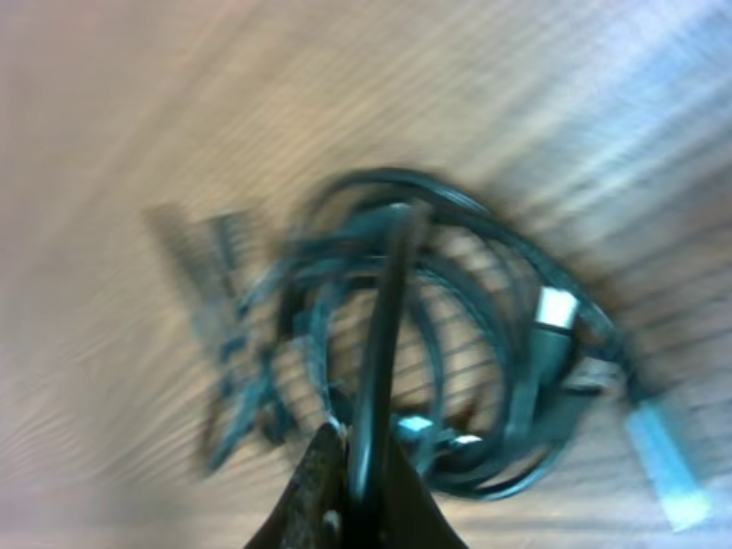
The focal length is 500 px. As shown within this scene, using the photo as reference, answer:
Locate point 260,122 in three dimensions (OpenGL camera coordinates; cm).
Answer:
(-4.5, 6.4, -20.9)

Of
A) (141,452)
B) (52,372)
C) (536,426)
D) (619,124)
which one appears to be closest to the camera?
(619,124)

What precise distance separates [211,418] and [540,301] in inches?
7.69

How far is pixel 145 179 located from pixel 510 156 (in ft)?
0.659

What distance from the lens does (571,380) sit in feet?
0.490

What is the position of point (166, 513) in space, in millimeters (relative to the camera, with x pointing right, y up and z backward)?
(-129, -154, -319)

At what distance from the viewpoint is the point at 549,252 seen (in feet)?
0.485

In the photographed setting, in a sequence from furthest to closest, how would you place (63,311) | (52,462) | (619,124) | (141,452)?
(52,462), (63,311), (141,452), (619,124)

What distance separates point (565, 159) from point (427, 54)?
5.7 centimetres

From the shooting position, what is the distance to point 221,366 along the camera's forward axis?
0.256 meters

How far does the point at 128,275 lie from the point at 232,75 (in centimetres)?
14.5

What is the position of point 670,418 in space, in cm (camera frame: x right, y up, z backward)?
(8.5, -4.0, -13.7)

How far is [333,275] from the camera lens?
0.641ft

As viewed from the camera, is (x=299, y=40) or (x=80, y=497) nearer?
(x=299, y=40)

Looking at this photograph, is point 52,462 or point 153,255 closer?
point 153,255

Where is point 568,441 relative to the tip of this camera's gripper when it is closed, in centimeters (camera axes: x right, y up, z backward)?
(6.3, -1.8, -6.0)

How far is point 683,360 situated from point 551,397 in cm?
3.8

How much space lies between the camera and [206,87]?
226 millimetres

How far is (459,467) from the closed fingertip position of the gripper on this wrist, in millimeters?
91

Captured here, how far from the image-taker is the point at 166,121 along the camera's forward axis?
0.247 m

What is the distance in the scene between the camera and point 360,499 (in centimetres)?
6.7

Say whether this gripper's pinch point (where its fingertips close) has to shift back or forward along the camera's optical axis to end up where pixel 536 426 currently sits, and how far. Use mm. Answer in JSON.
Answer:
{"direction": "forward", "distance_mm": 61}

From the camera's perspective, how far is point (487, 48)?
14.9 cm

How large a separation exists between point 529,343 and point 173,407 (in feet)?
0.729

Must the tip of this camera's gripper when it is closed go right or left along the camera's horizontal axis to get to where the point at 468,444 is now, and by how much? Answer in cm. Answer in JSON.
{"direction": "right", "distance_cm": 3.6}

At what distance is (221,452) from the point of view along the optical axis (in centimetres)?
26.9
